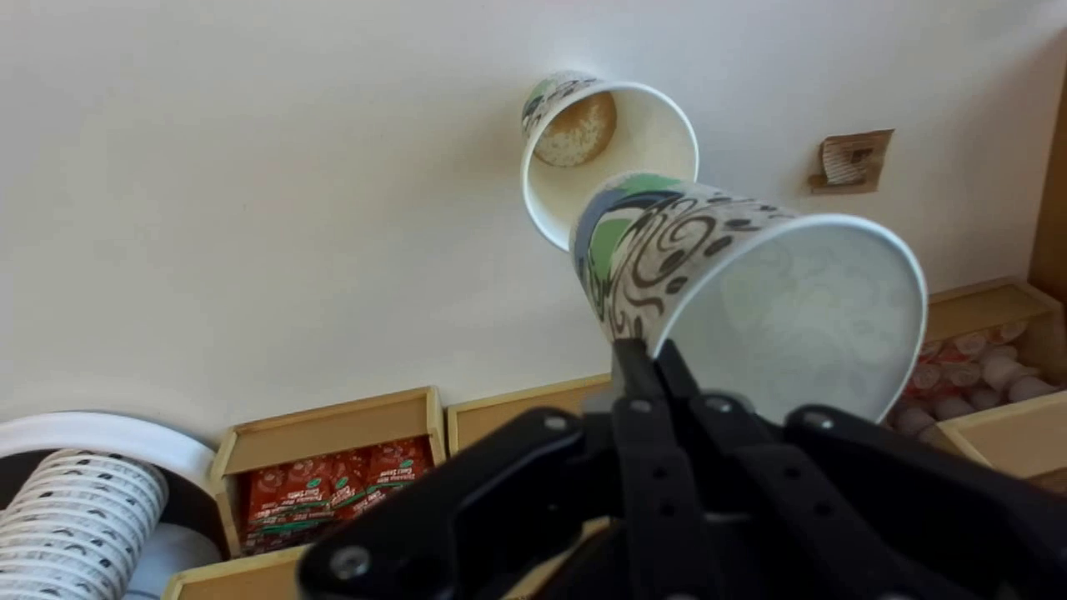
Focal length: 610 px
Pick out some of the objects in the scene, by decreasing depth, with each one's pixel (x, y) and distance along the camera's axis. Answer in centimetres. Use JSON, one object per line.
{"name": "wooden box", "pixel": [468, 422], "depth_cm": 50.0}
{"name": "wooden box", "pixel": [247, 447], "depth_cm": 47.0}
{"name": "red snack packet", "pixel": [393, 465], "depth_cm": 45.8}
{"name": "red snack packet", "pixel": [350, 472], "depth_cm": 45.5}
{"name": "red snack packet", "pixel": [265, 493], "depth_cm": 45.0}
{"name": "red snack packet", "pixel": [307, 485], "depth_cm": 44.9}
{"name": "wooden box", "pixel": [1027, 440], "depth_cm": 40.5}
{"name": "white cup stack", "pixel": [78, 527], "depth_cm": 39.8}

